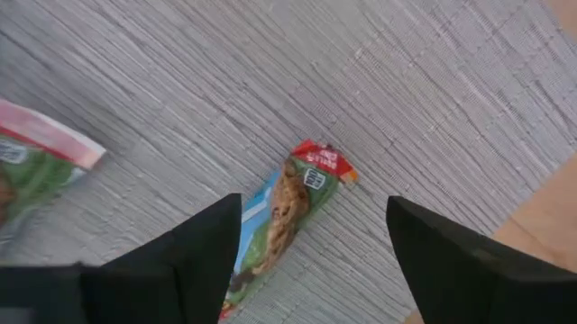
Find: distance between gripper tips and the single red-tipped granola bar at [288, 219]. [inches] 0.5 inches.
